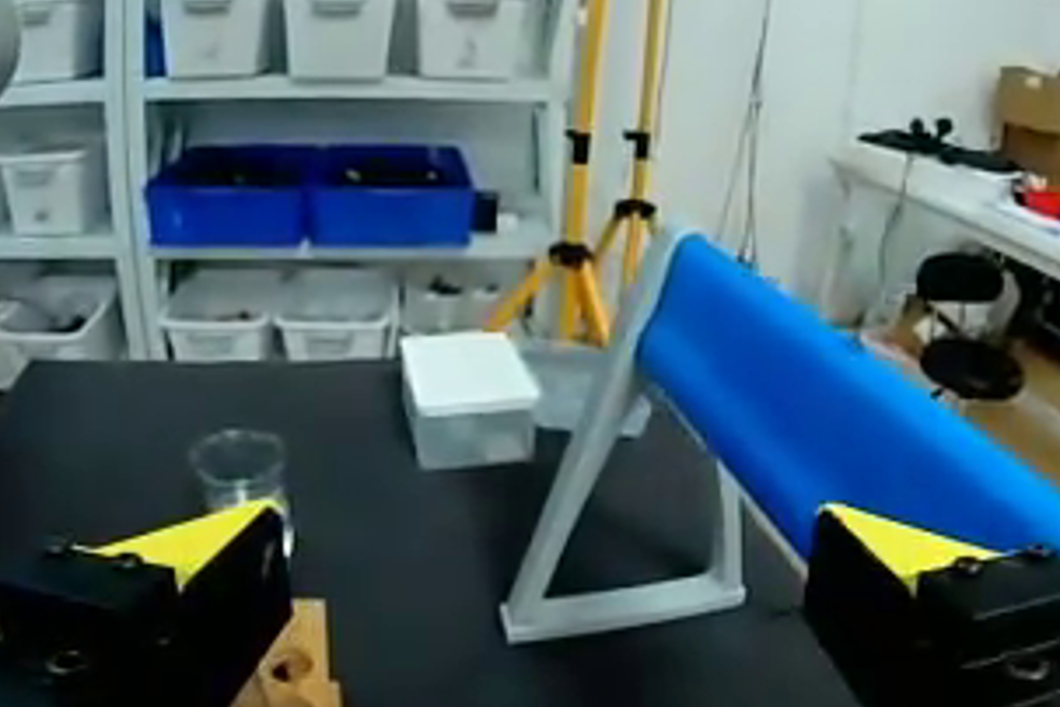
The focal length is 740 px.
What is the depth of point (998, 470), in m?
0.165
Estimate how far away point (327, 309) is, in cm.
210.0
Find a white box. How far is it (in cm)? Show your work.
Position in the image: (470, 386)
Endpoints: (408, 406), (540, 390)
Apparent size = √((540 - 408)² + (406 - 390)²) = 133 px
Real size ≈ 11.0 cm
Distance from the camera = focal length × real size / apparent size = 740 × 11.0 / 133 = 61.2 cm
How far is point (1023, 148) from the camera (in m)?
2.800
